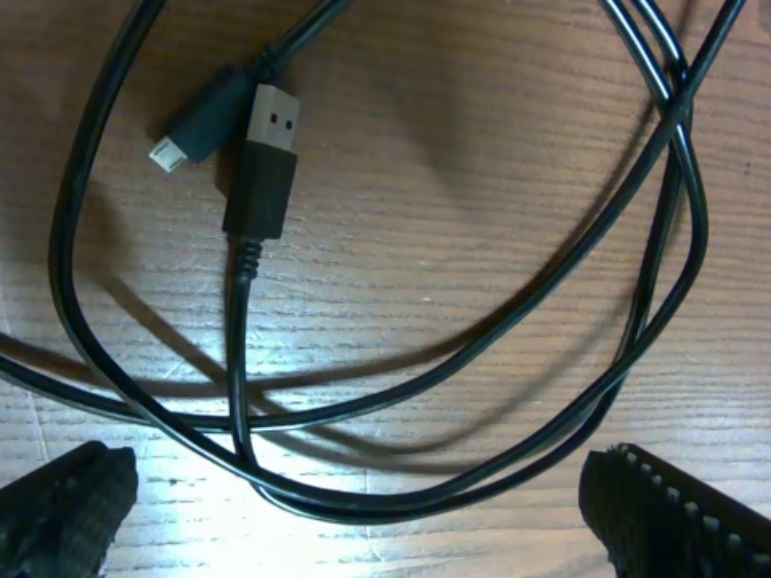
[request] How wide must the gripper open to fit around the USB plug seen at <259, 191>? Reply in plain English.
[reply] The true width of the USB plug seen at <259, 191> is 1.3 centimetres.
